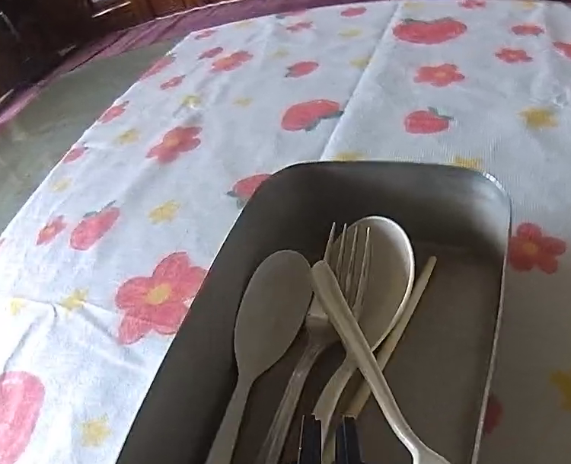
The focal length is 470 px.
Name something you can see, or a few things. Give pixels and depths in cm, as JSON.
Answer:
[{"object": "cream plastic fork", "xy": [367, 367], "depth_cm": 18.8}, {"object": "single chopstick", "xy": [409, 310], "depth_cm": 21.1}, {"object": "metal fork", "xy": [317, 324], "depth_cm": 22.0}, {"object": "pale plastic spoon", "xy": [272, 314], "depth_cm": 22.4}]

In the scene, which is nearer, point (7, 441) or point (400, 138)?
point (7, 441)

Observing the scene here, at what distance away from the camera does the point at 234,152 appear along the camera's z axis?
0.379 m

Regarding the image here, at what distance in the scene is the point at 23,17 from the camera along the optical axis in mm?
1453

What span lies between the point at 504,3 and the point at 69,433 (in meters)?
0.616

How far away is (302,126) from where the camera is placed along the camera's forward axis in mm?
374

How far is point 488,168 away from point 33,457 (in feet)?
1.092

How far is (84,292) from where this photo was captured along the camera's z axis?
314mm

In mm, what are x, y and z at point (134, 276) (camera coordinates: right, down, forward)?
(-103, 28, 307)

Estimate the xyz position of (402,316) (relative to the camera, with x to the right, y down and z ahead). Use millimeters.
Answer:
(53, 38, 205)

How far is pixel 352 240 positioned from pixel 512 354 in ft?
0.307

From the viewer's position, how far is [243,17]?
1069 mm

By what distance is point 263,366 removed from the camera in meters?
0.218

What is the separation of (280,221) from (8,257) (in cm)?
30.8

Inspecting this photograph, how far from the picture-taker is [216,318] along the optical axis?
206 millimetres

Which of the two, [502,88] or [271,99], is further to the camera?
[271,99]

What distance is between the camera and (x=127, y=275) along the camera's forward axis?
311 mm
